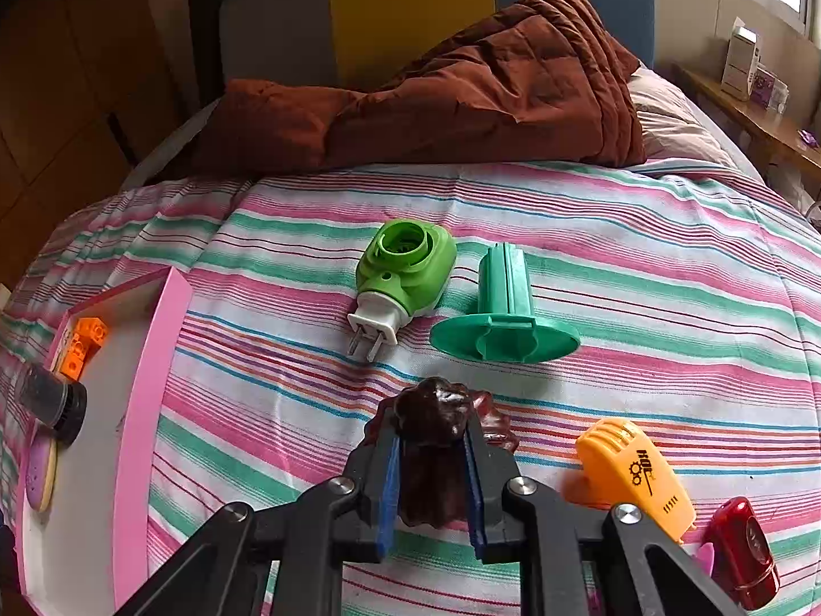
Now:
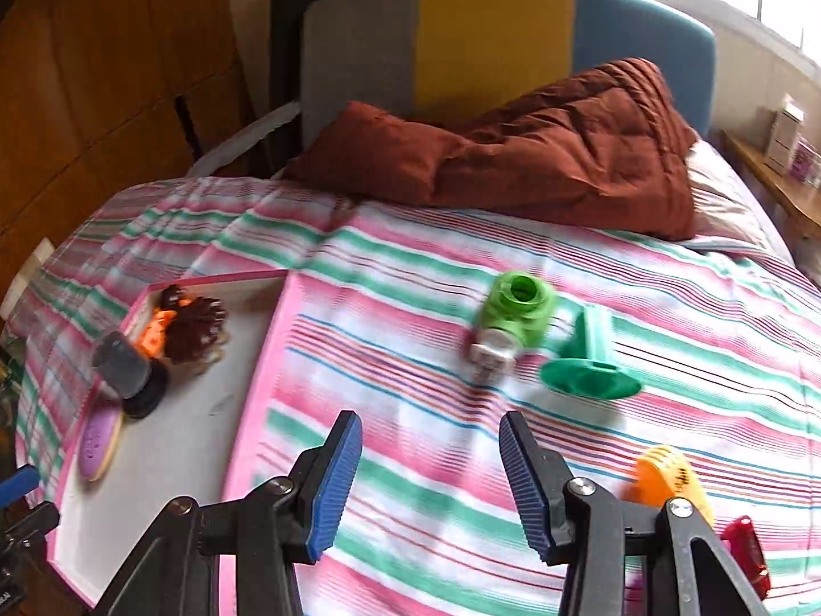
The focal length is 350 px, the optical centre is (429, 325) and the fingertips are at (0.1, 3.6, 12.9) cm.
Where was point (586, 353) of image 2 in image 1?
[491, 306]
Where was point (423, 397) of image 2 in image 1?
[301, 385]
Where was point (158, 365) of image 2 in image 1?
[80, 387]
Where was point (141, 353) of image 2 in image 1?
[62, 379]
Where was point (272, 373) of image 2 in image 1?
[156, 379]
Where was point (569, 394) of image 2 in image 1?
[481, 361]
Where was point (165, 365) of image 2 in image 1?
[84, 386]
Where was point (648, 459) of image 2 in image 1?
[593, 440]
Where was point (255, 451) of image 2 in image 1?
[151, 463]
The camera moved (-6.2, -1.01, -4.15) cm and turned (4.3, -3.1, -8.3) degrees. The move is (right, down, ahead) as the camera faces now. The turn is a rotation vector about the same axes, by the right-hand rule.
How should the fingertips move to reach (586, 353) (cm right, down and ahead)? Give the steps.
Same point in image 1: (491, 306)
Lens distortion: too large to triangulate
Depth ≈ 20.9 cm
Right of the camera ≈ 10.1 cm
Down from the camera ≈ 1.8 cm
From the fingertips = (right, down, depth) − fingertips = (10.1, 1.8, 20.9) − (0.1, 3.6, 12.9) = (10.0, -1.8, 8.0) cm
Between the fingers? no
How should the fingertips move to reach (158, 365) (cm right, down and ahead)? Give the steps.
Same point in image 1: (80, 387)
Lens distortion: too large to triangulate
Depth ≈ 22.9 cm
Right of the camera ≈ -22.9 cm
Down from the camera ≈ 3.4 cm
From the fingertips = (right, down, depth) − fingertips = (-22.9, 3.4, 22.9) − (0.1, 3.6, 12.9) = (-23.0, -0.2, 10.0) cm
Between the fingers? no
